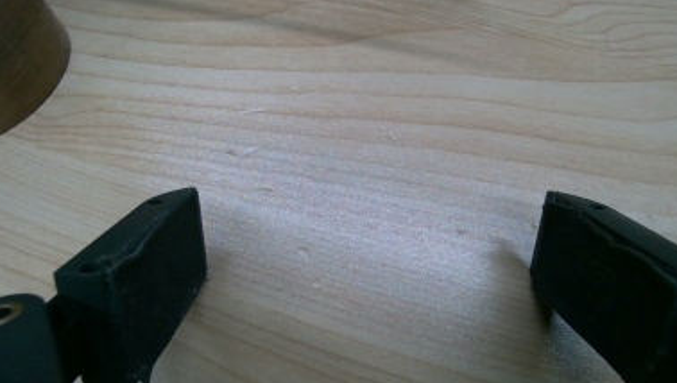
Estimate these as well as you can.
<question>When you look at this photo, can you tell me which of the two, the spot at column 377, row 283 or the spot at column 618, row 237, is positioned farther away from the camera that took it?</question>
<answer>The spot at column 377, row 283</answer>
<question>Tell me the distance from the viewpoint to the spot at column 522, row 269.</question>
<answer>~0.100 metres</answer>
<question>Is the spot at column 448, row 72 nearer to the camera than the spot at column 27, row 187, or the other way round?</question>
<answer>The spot at column 27, row 187</answer>
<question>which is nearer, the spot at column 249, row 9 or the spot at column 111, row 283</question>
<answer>The spot at column 111, row 283</answer>
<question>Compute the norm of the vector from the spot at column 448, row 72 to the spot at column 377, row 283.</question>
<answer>~0.076 metres</answer>
